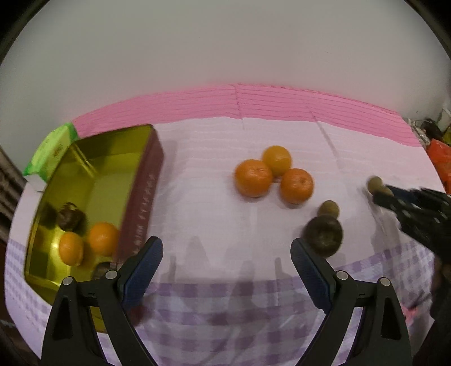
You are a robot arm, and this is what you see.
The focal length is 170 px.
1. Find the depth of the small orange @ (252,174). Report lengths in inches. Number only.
7.5
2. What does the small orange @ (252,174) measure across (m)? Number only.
0.045
